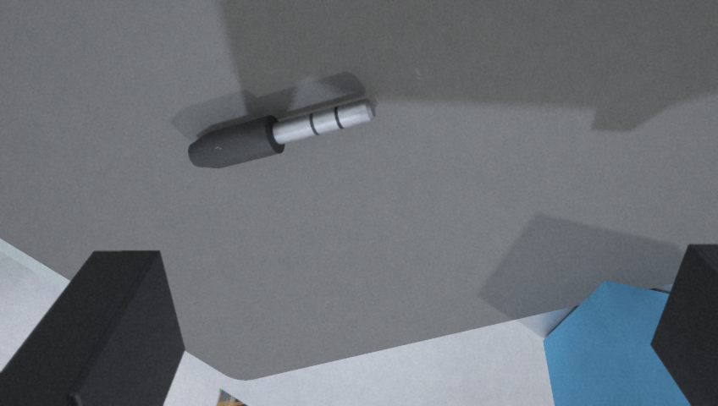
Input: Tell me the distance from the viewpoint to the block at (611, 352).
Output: 17.9 centimeters
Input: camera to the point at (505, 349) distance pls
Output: 23.8 centimeters
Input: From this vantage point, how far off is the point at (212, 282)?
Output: 21.6 centimeters
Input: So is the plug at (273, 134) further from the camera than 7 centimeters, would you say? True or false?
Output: True
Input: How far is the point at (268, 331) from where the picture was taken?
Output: 24.2 centimeters
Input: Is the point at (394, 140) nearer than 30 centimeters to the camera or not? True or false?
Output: True
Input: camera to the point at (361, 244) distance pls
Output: 18.9 centimeters
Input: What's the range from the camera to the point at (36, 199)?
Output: 18.6 centimeters
